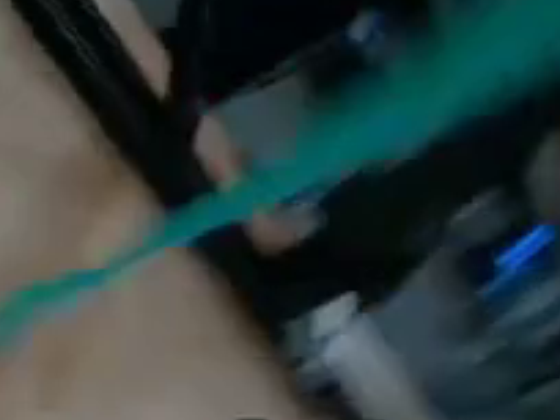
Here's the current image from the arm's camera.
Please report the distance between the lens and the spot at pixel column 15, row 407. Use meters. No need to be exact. 0.44 meters
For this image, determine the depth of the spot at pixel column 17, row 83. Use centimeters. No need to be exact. 58 centimeters
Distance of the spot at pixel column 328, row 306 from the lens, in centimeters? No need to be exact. 73 centimeters
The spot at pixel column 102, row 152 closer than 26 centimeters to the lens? No
